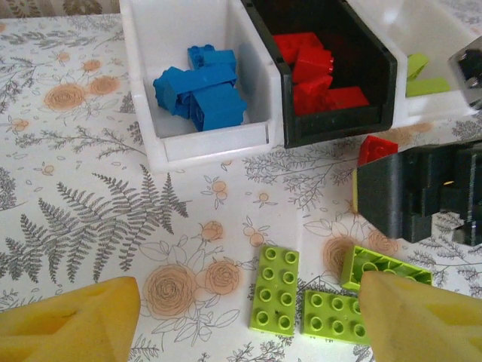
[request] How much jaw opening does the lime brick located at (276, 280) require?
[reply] 3.1 cm
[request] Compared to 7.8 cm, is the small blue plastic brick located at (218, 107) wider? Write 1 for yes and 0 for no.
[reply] 0
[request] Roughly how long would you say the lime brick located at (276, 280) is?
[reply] 6.2 cm
